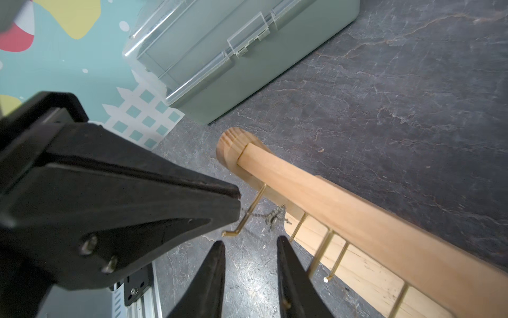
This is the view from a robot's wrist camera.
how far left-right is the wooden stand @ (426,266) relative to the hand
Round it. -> right 6 cm
